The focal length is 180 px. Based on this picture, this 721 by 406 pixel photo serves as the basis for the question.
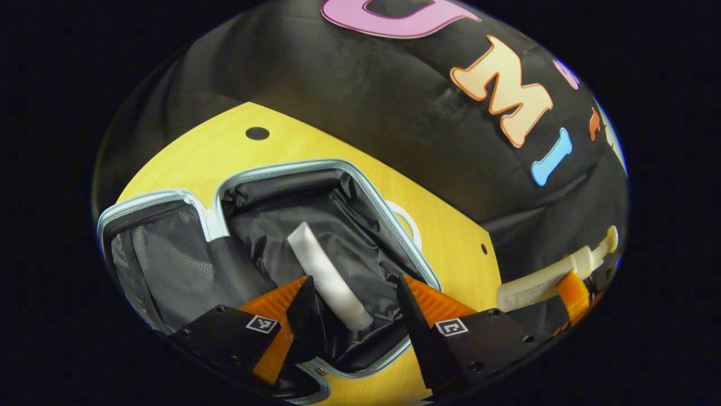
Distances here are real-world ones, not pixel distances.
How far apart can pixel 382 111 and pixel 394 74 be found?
0.11 meters

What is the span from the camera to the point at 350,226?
28.8 centimetres

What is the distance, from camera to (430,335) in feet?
0.21

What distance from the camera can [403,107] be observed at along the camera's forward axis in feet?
1.18

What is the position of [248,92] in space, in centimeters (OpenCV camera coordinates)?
(-32.5, -37.7, 34.2)

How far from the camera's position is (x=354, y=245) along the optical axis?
27.3cm

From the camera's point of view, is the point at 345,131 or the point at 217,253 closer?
the point at 217,253

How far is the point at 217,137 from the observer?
0.843 ft

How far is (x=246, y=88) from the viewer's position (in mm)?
331

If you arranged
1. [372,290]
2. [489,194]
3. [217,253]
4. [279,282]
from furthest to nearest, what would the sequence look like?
[489,194] → [372,290] → [279,282] → [217,253]

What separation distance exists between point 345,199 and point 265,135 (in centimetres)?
25.5

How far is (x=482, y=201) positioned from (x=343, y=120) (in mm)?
549

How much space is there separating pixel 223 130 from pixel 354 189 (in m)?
0.33

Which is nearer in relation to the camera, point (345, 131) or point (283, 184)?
point (283, 184)

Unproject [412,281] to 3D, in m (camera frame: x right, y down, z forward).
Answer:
(0.042, 0.068, 0.130)

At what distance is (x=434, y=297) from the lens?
10.1cm

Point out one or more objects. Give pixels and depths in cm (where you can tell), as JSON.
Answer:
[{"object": "white tube", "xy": [326, 276]}, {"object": "small pale blue suitcase", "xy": [369, 194], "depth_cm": 29.6}]

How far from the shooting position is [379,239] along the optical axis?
288 millimetres
